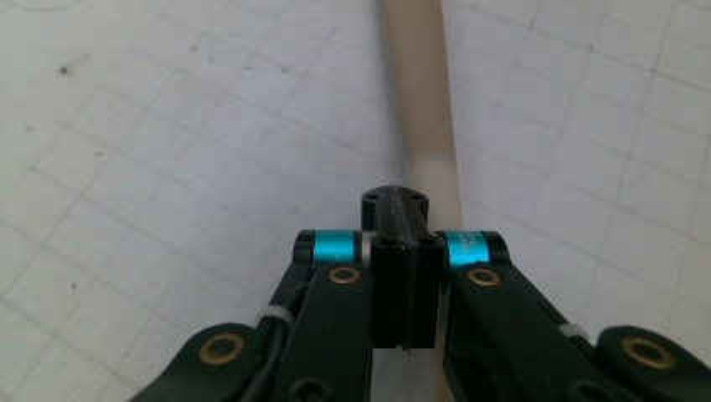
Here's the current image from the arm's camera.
From the camera's viewpoint, the closer of the spot at x=582, y=320 and the spot at x=76, y=144 is the spot at x=582, y=320.
From where the picture was taken, the spot at x=368, y=20 is about 5.9 inches away.
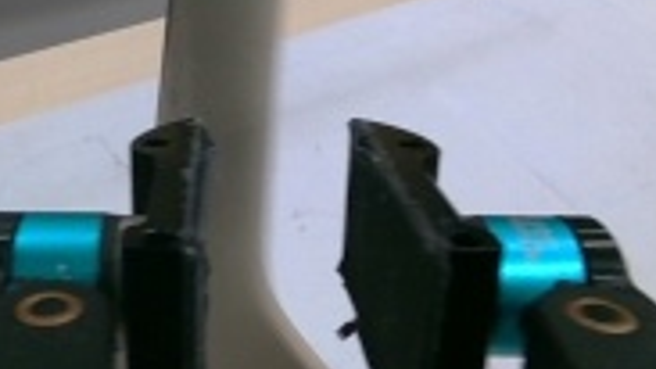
From the camera's viewpoint, the closer of the spot at x=98, y=102 and the spot at x=654, y=130 is the spot at x=98, y=102.
From where the picture was taken, the spot at x=313, y=227 is about 15.9 inches away.
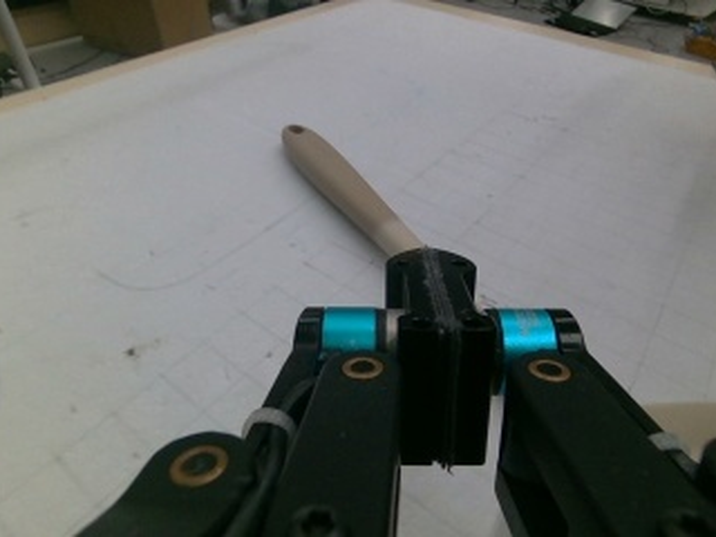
From the camera's viewpoint, the closer of the spot at x=578, y=70 and the spot at x=486, y=513 is the spot at x=486, y=513.
From where the picture was taken, the spot at x=193, y=204 is about 10.3 inches away.
